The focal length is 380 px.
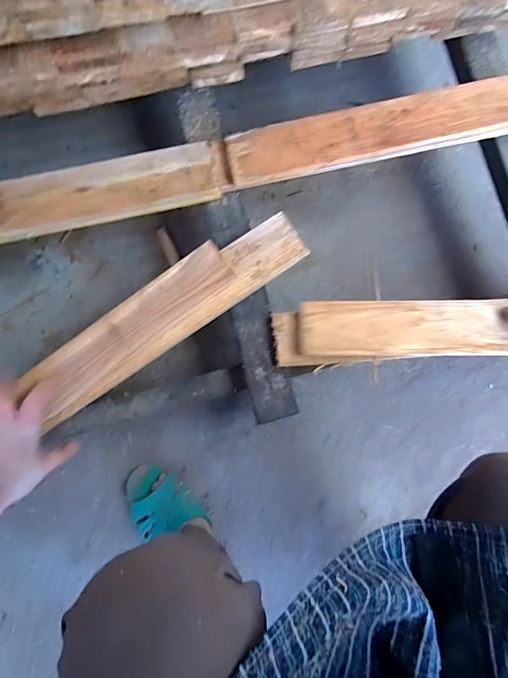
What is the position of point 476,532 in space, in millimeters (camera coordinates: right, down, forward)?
(188, 163, 321)

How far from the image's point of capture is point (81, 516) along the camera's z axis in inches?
24.88

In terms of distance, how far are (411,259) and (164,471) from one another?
563 mm

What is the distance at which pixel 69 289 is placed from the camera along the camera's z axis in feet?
2.148

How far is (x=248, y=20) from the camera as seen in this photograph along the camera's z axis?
44.2 centimetres

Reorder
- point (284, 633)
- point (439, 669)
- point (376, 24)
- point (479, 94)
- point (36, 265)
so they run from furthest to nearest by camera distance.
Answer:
point (36, 265), point (479, 94), point (376, 24), point (439, 669), point (284, 633)

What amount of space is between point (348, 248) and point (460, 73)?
325 mm

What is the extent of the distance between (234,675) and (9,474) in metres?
0.337

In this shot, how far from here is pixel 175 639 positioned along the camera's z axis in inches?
8.07

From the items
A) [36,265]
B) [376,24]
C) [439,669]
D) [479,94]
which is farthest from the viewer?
[36,265]

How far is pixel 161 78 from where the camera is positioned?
19.98 inches

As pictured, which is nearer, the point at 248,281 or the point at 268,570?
the point at 248,281

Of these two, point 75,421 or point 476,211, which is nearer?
point 75,421

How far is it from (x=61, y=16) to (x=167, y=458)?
576mm

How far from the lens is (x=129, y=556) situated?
25.8cm

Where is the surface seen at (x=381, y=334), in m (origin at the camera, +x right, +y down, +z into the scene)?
(0.168, -0.007, 0.494)

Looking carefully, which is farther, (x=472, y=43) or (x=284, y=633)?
(x=472, y=43)

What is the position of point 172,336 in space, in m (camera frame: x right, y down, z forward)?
(-0.108, -0.004, 0.517)

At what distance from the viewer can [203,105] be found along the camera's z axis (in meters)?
0.565

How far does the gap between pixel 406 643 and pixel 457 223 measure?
2.126 feet

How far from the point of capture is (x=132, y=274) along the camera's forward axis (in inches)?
26.45

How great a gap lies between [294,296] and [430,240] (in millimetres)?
281

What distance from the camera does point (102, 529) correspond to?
0.618 m
